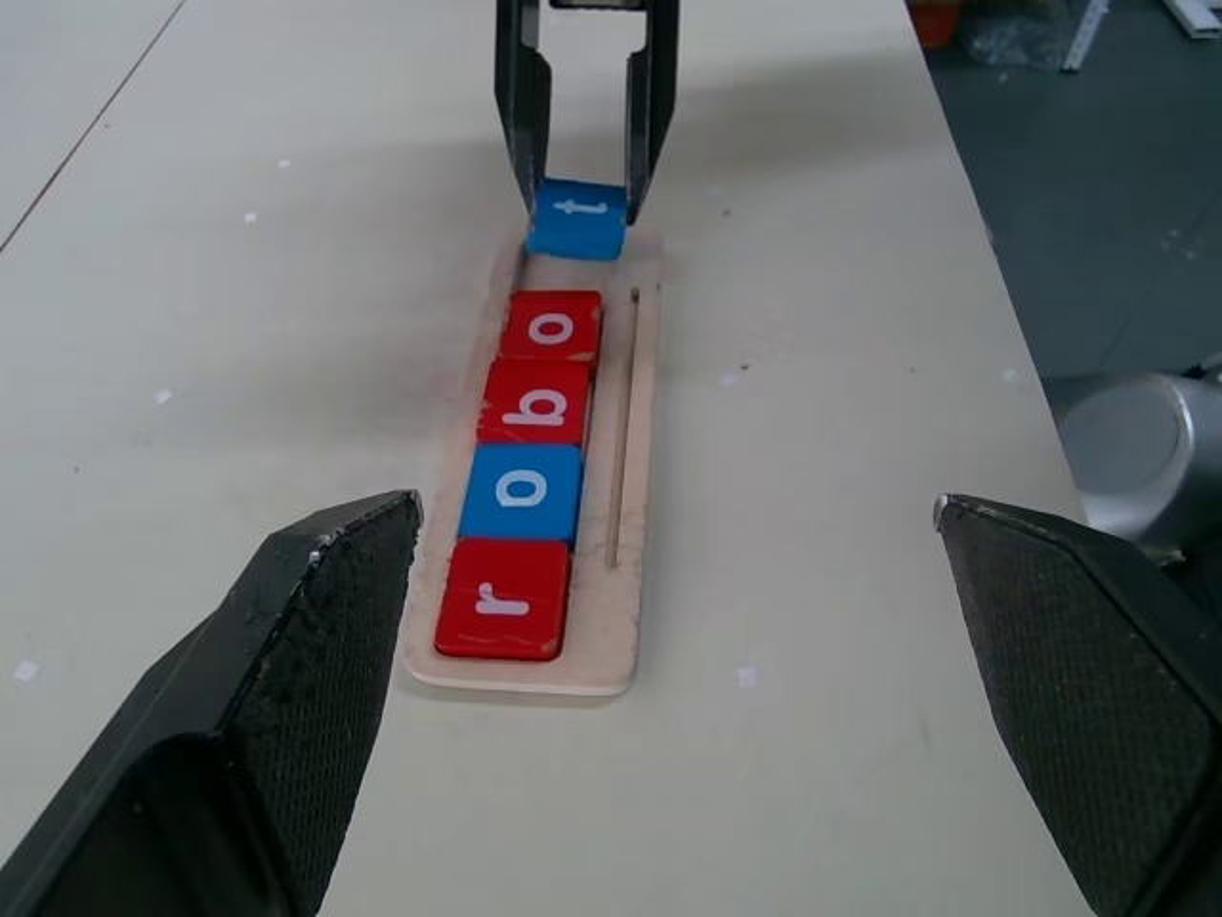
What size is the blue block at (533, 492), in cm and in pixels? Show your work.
Actual size ≈ 3.1 cm
Edges: (469, 488), (580, 495)
Size in the image = √((580 − 469)² + (495 − 488)²) = 111 px
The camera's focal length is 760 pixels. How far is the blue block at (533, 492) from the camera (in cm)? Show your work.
Distance from the camera = focal length × actual size ÷ size in the image = 760 × 3.1 ÷ 111 = 21.2 cm
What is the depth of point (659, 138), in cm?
22.8
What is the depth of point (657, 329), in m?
0.244
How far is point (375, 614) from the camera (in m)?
0.086
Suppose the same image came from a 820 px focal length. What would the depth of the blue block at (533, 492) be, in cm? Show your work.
Distance from the camera = focal length × actual size ÷ size in the image = 820 × 3.1 ÷ 111 = 22.9 cm
